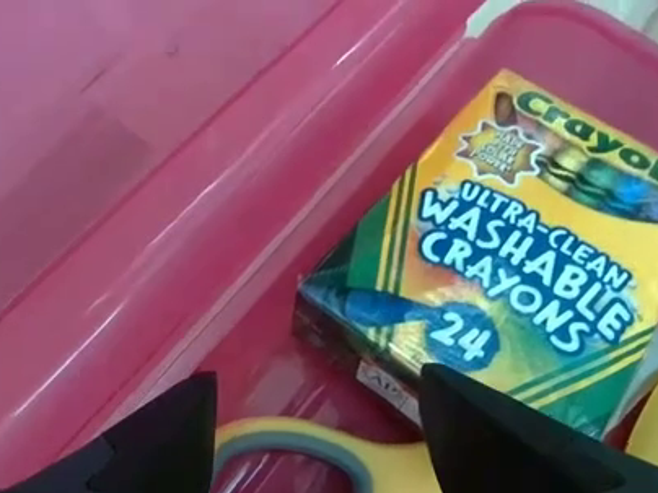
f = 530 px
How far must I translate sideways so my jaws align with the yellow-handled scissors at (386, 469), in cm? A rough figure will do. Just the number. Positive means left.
-2

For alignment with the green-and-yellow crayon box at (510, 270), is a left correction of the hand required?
No.

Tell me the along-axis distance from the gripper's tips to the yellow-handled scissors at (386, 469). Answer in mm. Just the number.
12

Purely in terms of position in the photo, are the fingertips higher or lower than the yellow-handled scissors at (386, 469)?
Higher.

